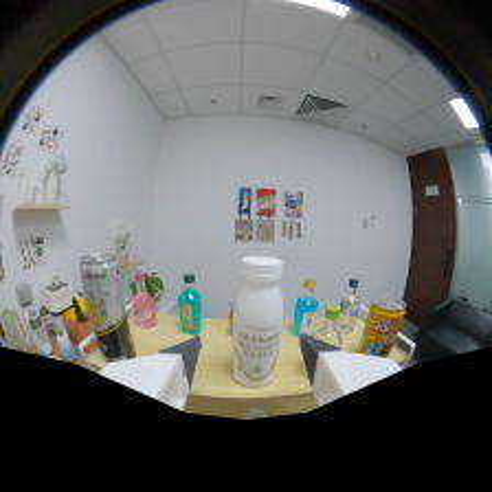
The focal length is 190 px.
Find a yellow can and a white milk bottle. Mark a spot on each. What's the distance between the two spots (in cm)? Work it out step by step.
Yellow can: pixel (387, 312), depth ≈ 17.4 cm
White milk bottle: pixel (258, 308), depth ≈ 16.9 cm
Offset across the image ≈ 16.2 cm
Depth offset = 17.4 − 16.9 = 0.5 cm
Total distance = √(offset across the image² + depth offset²) = √(16.2² + 0.5²) = 16.2 cm
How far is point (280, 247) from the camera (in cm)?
203.4
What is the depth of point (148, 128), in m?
1.498
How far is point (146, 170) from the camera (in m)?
1.667
